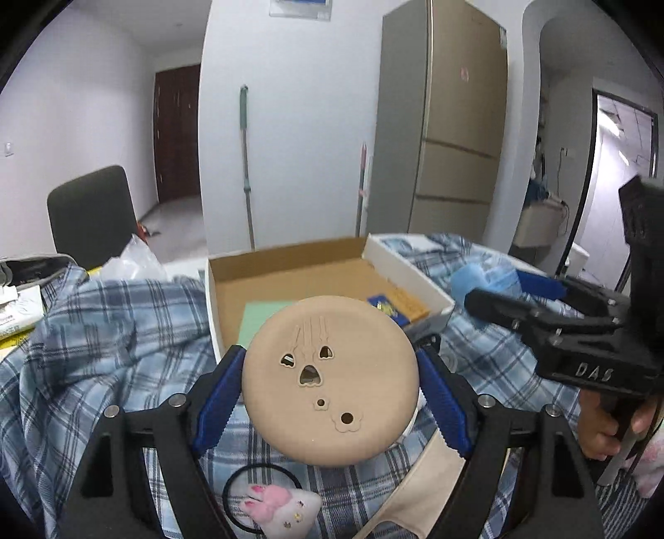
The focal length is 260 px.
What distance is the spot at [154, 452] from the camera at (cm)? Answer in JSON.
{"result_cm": 12.9}

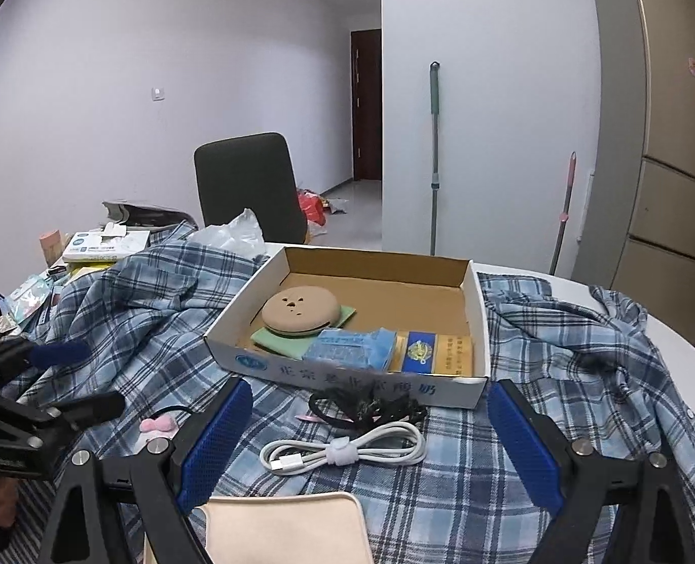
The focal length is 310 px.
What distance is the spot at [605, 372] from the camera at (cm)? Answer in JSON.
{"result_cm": 22.2}

